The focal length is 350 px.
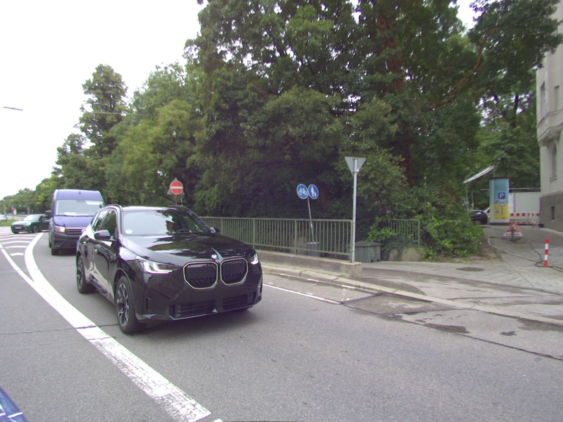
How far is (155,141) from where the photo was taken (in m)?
22.9

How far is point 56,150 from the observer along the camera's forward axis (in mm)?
62429

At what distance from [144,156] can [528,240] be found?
22436 millimetres

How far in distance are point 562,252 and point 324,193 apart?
9.95 meters

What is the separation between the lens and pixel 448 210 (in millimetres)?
13760

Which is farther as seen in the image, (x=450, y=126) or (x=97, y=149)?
(x=97, y=149)

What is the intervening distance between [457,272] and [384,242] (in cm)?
410

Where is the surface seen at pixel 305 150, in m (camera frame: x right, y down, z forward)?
(1.10, -2.76, 16.56)

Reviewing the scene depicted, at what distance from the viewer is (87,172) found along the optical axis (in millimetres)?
48395

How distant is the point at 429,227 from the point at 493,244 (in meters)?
6.32

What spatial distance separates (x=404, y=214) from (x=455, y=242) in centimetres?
212

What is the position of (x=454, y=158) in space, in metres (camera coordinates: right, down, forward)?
(7.28, -2.16, 15.22)

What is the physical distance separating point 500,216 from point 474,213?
52.3 feet

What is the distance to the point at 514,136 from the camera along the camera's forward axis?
43.3 m

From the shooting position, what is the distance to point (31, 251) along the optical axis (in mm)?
14349

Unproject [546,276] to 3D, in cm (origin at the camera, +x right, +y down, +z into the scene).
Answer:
(692, 167, 953)

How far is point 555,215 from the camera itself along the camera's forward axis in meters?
23.9

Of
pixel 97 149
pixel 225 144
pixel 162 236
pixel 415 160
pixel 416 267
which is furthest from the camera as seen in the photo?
pixel 97 149

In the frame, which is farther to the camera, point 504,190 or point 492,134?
point 492,134

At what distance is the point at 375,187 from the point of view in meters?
14.0

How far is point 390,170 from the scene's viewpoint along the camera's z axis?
13.5 m

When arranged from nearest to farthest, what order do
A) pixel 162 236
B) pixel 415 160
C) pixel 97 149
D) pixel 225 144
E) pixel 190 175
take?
pixel 162 236 → pixel 225 144 → pixel 415 160 → pixel 190 175 → pixel 97 149

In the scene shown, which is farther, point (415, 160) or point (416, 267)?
point (415, 160)
